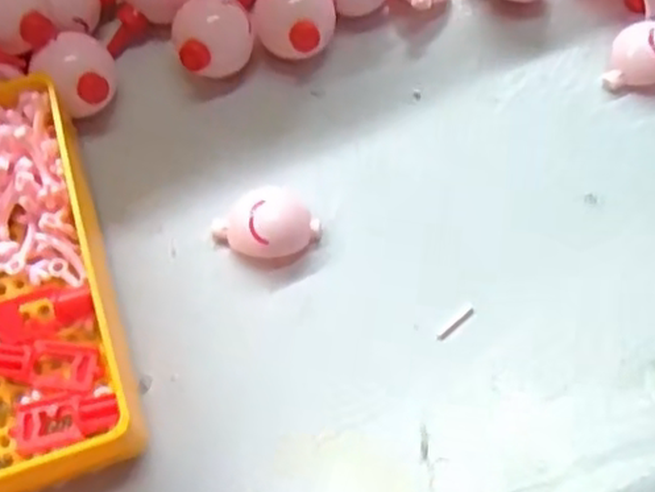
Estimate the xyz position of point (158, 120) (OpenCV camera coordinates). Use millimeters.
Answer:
(-73, -54, 335)

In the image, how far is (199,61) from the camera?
1.046 ft

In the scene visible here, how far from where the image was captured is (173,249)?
0.306 meters

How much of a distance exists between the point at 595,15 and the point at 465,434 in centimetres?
20.4

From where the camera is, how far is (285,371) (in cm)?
28.2

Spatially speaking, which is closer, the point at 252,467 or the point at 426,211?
the point at 252,467

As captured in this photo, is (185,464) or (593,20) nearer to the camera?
(185,464)

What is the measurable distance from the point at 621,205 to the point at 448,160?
0.071m

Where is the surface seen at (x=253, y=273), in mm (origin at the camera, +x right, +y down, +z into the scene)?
(-29, 11, 300)

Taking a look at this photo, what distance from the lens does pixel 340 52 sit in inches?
13.65

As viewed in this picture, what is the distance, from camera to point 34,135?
29.0 centimetres

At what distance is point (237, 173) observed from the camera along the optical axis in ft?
1.061

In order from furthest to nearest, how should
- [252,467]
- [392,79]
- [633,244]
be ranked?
1. [392,79]
2. [633,244]
3. [252,467]

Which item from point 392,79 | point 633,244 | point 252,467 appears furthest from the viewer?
point 392,79

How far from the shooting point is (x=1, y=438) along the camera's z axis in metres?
0.264

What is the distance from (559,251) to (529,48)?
10.0 centimetres

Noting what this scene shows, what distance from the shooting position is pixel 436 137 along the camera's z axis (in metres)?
0.324

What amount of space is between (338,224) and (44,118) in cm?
12.0

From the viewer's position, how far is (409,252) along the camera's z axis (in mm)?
302

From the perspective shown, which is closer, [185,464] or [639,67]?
[185,464]

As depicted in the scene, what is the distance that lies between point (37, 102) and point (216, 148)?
74 millimetres

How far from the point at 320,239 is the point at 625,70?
150mm

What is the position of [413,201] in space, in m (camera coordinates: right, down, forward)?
(0.035, -0.018, 0.312)
